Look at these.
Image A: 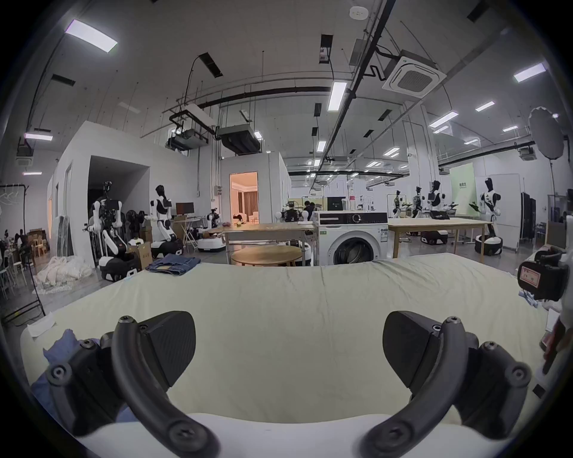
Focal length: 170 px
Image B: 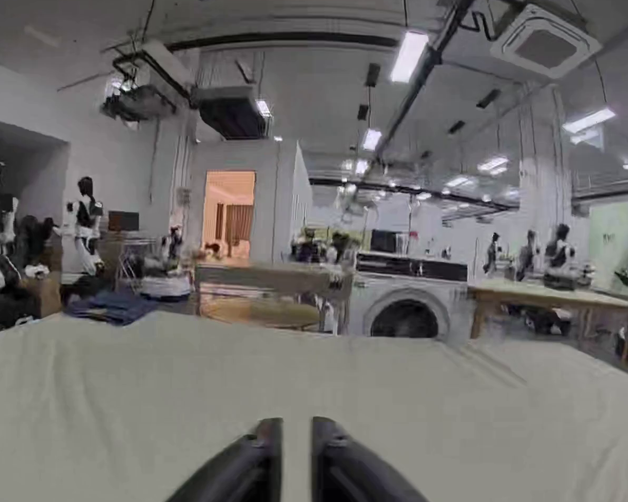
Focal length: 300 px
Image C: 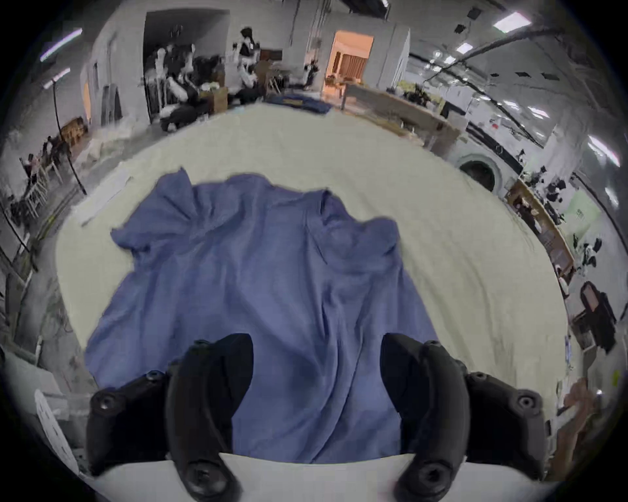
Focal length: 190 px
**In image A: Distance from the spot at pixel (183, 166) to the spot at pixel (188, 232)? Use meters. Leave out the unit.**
2.73

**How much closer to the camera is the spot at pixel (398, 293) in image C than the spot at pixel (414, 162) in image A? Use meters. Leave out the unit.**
4.81

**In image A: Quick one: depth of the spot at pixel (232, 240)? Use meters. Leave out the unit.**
1.56

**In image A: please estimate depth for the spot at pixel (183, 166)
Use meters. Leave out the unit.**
5.02

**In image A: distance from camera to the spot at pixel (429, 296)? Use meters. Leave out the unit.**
0.42

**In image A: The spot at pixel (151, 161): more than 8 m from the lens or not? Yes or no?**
No.

